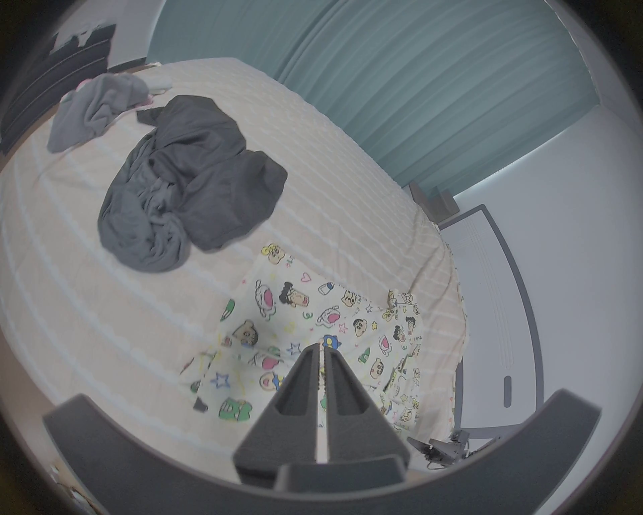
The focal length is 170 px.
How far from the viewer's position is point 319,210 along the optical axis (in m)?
0.477

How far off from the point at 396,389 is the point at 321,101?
165.9cm

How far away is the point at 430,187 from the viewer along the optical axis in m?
1.373

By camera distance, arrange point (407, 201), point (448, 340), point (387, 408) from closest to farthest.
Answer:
point (387, 408) < point (448, 340) < point (407, 201)

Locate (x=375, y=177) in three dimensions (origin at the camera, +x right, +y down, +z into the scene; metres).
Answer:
(0.303, -0.436, 0.877)

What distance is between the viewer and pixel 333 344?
1.056 ft

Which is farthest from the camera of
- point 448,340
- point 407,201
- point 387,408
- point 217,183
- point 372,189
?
point 407,201

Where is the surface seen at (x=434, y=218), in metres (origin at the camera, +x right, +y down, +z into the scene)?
(0.958, -0.330, 1.288)

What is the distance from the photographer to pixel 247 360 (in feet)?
0.699

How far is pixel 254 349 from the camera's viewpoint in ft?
0.741

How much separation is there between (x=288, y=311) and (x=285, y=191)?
0.969 feet

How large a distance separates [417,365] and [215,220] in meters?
0.639

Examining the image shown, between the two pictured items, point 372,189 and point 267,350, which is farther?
point 372,189

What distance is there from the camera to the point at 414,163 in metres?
1.244

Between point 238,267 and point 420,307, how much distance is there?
642 mm

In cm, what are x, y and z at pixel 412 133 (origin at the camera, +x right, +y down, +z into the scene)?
(70.3, -94.5, 105.4)

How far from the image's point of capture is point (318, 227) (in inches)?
17.56

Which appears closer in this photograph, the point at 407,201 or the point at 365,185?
the point at 365,185

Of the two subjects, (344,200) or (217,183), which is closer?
(217,183)

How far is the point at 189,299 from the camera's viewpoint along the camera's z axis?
8.67 inches

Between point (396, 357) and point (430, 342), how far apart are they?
24.2 centimetres

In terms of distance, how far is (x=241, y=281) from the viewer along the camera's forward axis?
27.8 cm

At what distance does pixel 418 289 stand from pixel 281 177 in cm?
61.6
